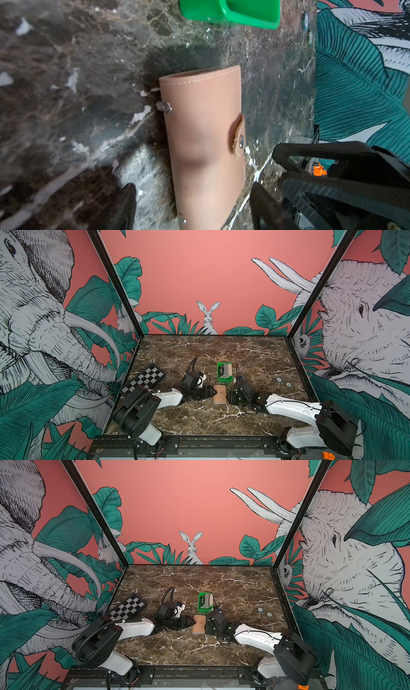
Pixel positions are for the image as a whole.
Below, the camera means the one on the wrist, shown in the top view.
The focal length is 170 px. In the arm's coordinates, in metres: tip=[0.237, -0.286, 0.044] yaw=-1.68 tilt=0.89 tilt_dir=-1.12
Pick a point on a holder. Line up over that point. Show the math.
Holder: pixel (206, 152)
Where the gripper would land: (155, 173)
Offset right in the image ~ 0.016 m
Offset up in the image ~ 0.016 m
Image right, in the arm's axes = (cos(yaw), sin(yaw)) = (cos(-1.68), sin(-1.68)) = (-0.109, -0.994)
Image up, in the arm's axes = (-sin(yaw), cos(yaw)) = (0.994, -0.109)
Move = offset right * image right + offset up * image up = 0.016 * (-0.109, -0.994) + 0.016 * (0.994, -0.109) = (0.014, -0.018) m
Target = tip + move = (0.237, -0.286) + (0.014, -0.018) = (0.251, -0.304) m
Distance to move = sqrt(0.014**2 + (-0.018)**2) = 0.023 m
Lined up to begin with (within 0.02 m)? 0.023 >= 0.02, so no
